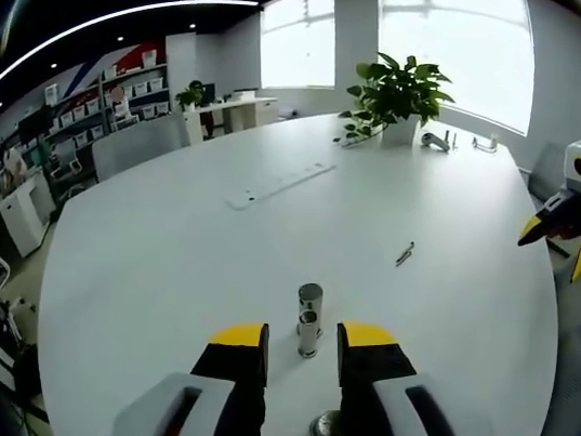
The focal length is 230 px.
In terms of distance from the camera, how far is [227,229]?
0.36 m

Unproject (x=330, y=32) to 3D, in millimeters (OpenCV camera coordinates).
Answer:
(523, -2582, 2369)

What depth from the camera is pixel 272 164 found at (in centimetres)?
59.0

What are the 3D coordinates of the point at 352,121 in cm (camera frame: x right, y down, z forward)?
(33.2, -52.7, 113.7)

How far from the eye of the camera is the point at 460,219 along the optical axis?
13.92 inches

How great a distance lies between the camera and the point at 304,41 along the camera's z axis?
2.73 meters

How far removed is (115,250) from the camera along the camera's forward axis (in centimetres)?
31.6

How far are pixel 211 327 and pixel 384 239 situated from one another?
0.26 m

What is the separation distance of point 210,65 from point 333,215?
18.186ft

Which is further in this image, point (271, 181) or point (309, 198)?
point (271, 181)

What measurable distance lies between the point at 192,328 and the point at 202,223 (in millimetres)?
204

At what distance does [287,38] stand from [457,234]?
397.5 centimetres

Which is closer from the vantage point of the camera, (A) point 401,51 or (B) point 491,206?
(B) point 491,206

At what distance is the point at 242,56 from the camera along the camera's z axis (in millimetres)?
3786

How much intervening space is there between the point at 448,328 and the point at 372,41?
115.46 inches

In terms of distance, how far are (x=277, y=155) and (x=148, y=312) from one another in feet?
1.77

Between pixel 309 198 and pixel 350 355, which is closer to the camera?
pixel 350 355

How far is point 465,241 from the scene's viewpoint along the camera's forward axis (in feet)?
0.98

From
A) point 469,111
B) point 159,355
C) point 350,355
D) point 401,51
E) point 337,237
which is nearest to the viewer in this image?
point 350,355

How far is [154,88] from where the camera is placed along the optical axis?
3.58 m

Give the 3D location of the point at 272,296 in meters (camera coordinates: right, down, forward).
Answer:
(-0.021, 0.089, 0.246)

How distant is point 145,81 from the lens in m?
3.40

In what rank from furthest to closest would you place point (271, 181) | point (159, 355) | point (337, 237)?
point (271, 181), point (337, 237), point (159, 355)
